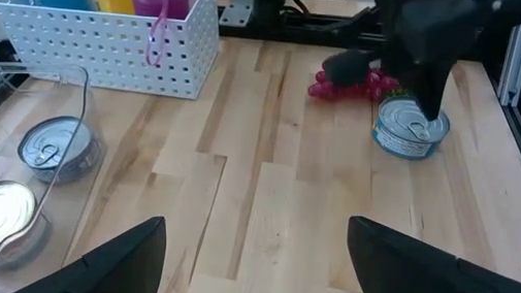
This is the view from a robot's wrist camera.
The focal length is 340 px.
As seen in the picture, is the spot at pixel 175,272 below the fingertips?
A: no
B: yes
B
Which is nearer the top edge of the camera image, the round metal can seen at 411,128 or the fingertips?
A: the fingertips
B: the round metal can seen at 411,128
B
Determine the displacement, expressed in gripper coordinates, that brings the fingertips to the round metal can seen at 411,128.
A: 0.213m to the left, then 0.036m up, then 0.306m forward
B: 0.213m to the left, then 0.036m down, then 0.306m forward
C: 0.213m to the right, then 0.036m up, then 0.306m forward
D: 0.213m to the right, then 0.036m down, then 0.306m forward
D
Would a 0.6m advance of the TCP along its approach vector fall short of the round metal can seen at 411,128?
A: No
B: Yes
A
